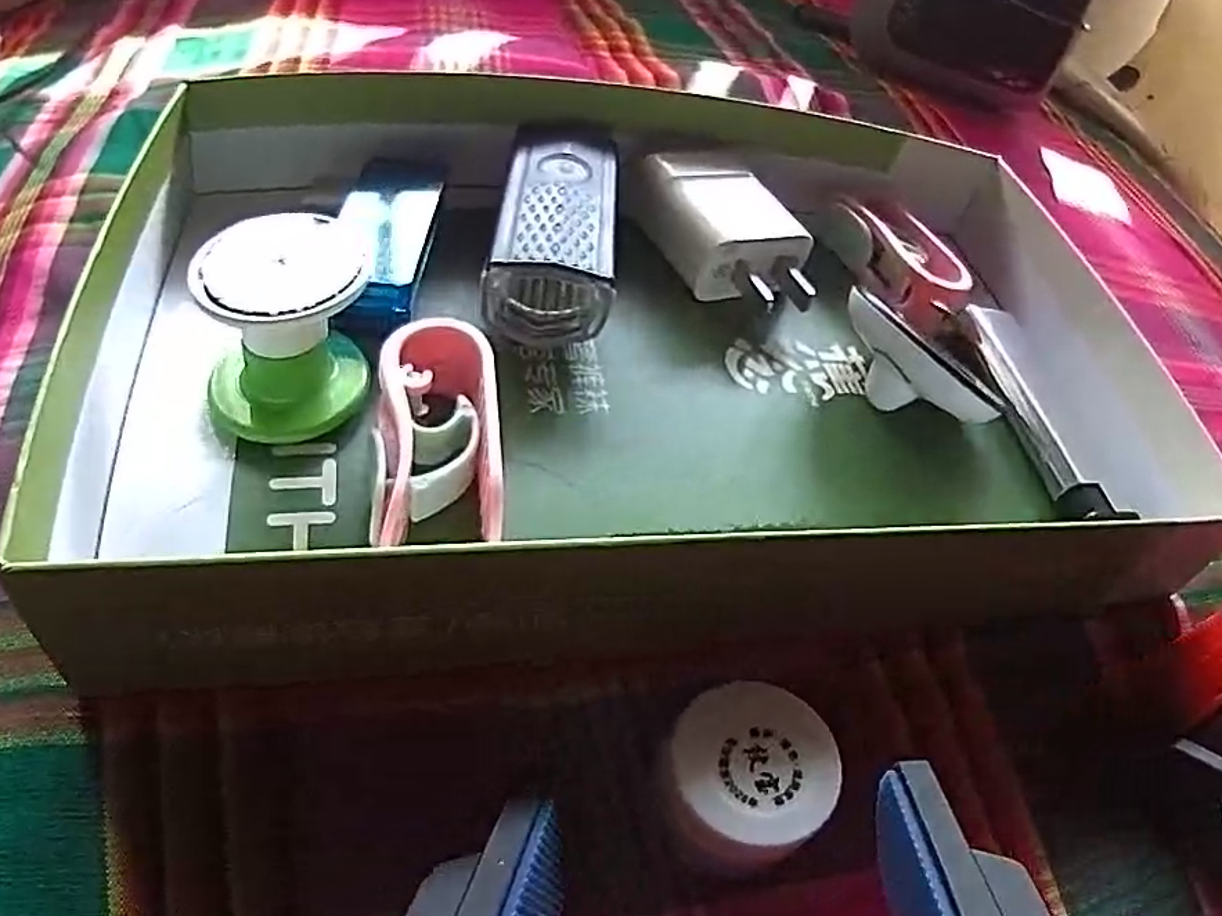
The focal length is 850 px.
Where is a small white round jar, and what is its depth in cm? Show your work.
Location: (756, 774)
Edges: (661, 812), (831, 735)
Size in the image = √((831 - 661)² + (812 - 735)²) = 187 px
Actual size ≈ 2.8 cm
Depth = focal length × actual size / size in the image = 850 × 2.8 / 187 = 12.7 cm
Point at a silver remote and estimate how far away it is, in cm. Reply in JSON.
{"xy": [548, 234], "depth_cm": 16.7}
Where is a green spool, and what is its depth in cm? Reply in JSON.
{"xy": [285, 317], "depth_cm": 12.2}
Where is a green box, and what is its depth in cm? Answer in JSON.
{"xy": [583, 594], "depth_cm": 12.1}
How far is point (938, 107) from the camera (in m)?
0.361
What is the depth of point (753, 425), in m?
0.186
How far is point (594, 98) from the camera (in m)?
0.197
